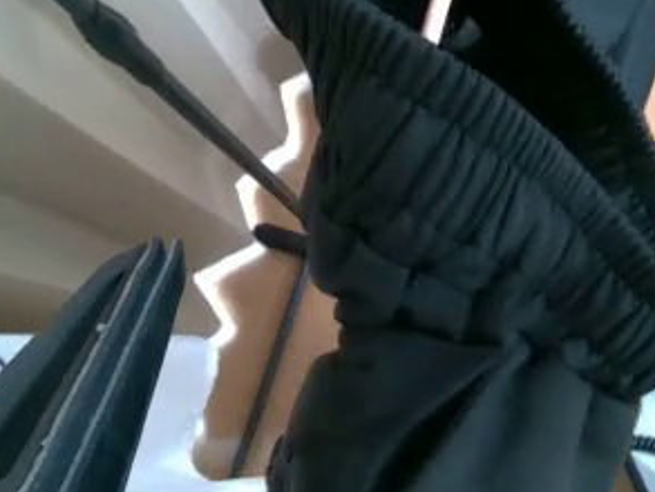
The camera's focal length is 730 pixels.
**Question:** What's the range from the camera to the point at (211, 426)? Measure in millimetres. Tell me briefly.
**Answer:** The depth at the point at (211, 426) is 1342 millimetres.

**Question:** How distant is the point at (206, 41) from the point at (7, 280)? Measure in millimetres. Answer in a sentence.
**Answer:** The distance from the point at (7, 280) to the point at (206, 41) is 440 millimetres.

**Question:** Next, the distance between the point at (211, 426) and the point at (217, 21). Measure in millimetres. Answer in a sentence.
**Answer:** Taking depth into account, the point at (211, 426) and the point at (217, 21) are 706 millimetres apart.

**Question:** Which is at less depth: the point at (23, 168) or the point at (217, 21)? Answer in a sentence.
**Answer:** From the camera's viewpoint, the closer of the point at (23, 168) and the point at (217, 21) is the point at (23, 168).

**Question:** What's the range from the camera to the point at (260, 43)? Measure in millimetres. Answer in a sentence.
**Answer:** The range from the camera to the point at (260, 43) is 1187 millimetres.

